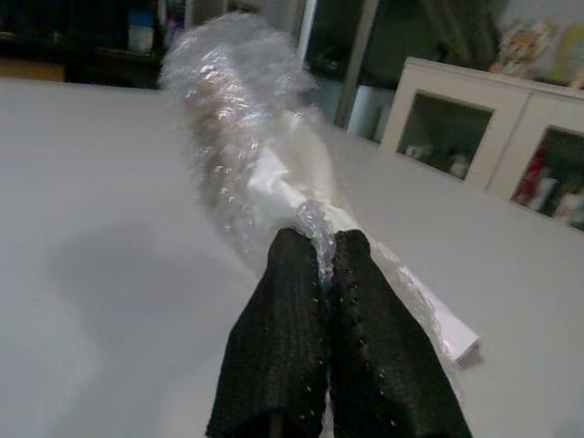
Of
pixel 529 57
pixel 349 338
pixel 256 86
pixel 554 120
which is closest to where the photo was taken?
pixel 349 338

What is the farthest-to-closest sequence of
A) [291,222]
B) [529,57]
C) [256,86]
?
1. [529,57]
2. [256,86]
3. [291,222]

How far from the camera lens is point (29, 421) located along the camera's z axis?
13.3 centimetres

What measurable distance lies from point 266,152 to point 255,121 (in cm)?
1.6

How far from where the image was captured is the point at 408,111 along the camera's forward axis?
1.07m

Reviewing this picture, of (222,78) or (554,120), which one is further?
(554,120)

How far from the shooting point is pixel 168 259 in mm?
239

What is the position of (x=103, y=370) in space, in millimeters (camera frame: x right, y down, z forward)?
(-79, 66, 156)

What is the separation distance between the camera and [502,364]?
8.62 inches

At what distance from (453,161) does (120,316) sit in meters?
1.09

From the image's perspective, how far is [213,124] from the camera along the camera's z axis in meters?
0.14

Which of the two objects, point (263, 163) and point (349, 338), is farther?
point (263, 163)

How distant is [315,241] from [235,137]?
5.7 cm

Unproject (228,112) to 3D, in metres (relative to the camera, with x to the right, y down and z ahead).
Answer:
(-0.022, -0.037, 0.134)

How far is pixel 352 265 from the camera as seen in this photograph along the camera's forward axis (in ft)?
0.25

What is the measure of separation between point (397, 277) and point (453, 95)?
1.01 m

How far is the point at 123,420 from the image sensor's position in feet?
0.45

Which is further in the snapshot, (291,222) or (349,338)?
(291,222)

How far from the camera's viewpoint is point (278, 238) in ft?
0.29

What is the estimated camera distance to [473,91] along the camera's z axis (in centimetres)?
92.8

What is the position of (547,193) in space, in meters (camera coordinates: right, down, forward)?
(0.634, -0.050, 0.902)

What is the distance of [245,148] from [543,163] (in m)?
0.98

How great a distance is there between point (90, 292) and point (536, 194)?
101.7 centimetres
